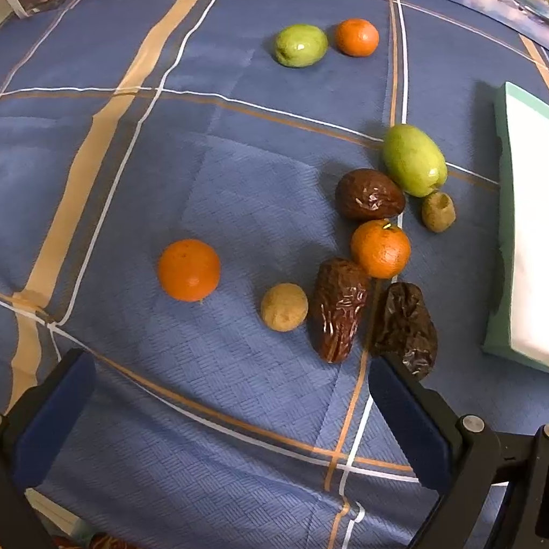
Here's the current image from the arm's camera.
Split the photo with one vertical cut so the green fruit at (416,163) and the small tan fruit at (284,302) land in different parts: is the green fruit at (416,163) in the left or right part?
Right.
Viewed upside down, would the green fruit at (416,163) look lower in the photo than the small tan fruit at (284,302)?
Yes.
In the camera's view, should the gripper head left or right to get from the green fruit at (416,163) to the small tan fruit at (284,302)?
Left.
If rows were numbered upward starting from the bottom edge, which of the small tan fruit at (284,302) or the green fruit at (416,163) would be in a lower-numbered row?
The small tan fruit.
